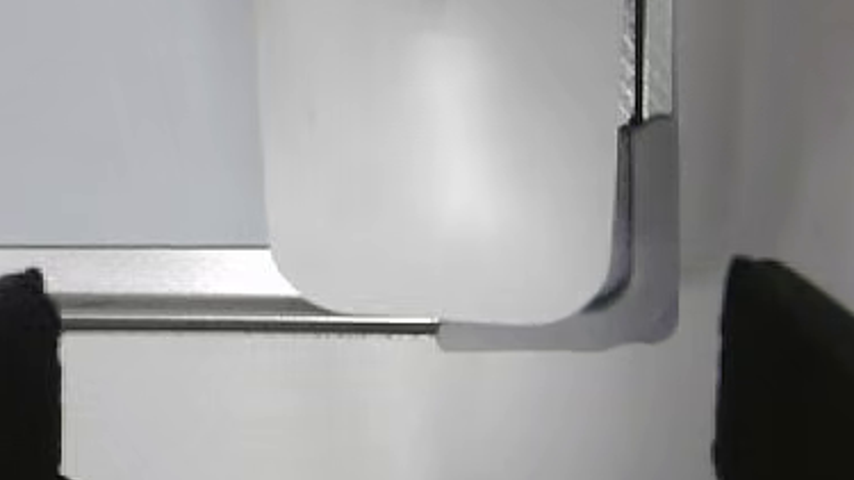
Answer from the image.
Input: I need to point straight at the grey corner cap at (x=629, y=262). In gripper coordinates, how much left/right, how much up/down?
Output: Right by 5 cm and down by 5 cm
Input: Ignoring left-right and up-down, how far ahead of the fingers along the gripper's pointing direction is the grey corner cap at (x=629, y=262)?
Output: 9 cm
